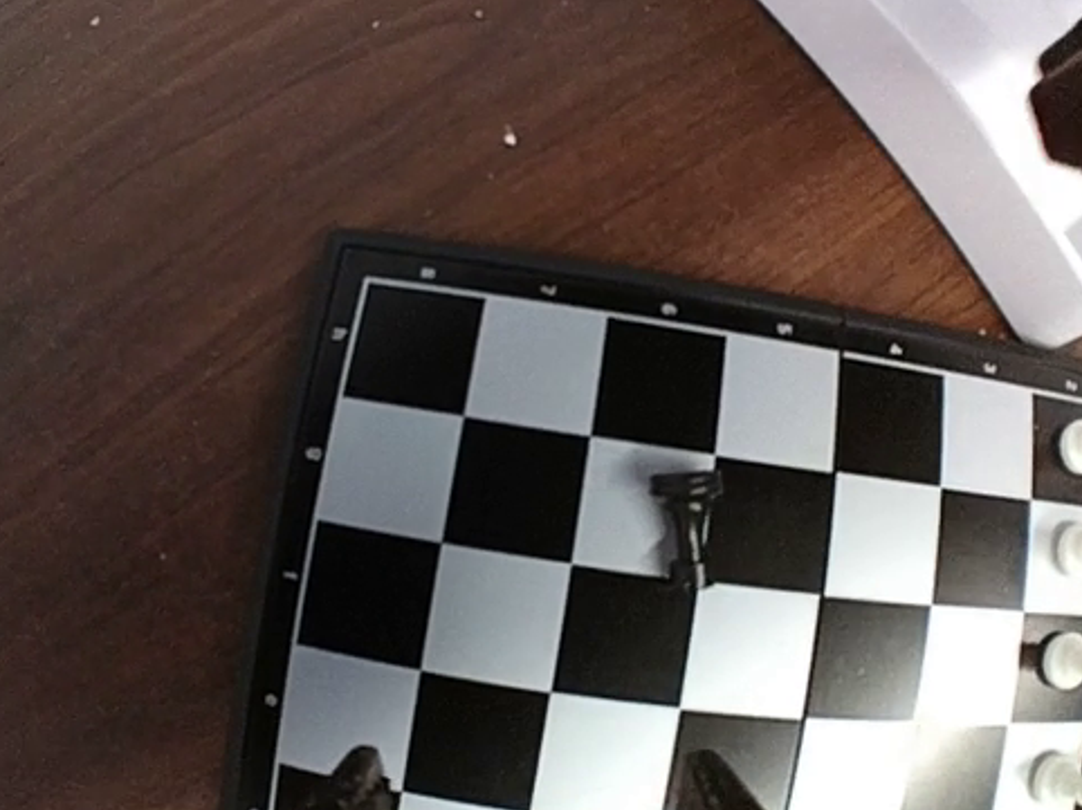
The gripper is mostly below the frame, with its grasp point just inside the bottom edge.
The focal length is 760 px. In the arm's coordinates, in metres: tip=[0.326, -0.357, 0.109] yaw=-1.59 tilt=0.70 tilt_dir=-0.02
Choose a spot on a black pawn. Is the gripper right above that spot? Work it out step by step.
Black pawn: at (690, 494)
Spot straight below the gripper: (534, 708)
Gap right in the image ≈ 0.036 m
Gap up in the image ≈ 0.051 m
Image right, in the arm's axes = (cos(yaw), sin(yaw)) = (cos(-1.59), sin(-1.59)) = (-0.019, -1.000)
Image up, in the arm's axes = (-sin(yaw), cos(yaw)) = (1.000, -0.019)
Move = gap right · image right + gap up · image up = 0.036 · (-0.019, -1.000) + 0.051 · (1.000, -0.019) = (0.050, -0.037) m
Target = tip + move = (0.326, -0.357) + (0.050, -0.037) = (0.376, -0.394) m
Length of the move = √(0.050² + (-0.037)²) = 0.062 m
Lined up (within 0.02 m)? 0.062 ≥ 0.02, so no
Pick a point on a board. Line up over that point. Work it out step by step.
Board: at (470, 613)
Spot straight below the gripper: (534, 708)
Gap right in the image ≈ -0.015 m
Gap up in the image ≈ 0.024 m
Image right, in the arm's axes = (cos(yaw), sin(yaw)) = (cos(-1.59), sin(-1.59)) = (-0.019, -1.000)
Image up, in the arm's axes = (-sin(yaw), cos(yaw)) = (1.000, -0.019)
Move = gap right · image right + gap up · image up = -0.015 · (-0.019, -1.000) + 0.024 · (1.000, -0.019) = (0.024, 0.015) m
Target = tip + move = (0.326, -0.357) + (0.024, 0.015) = (0.350, -0.342) m
Length of the move = √(0.024² + 0.015²) = 0.028 m
Lined up before moving (within 0.02 m)? 0.028 ≥ 0.02, so no
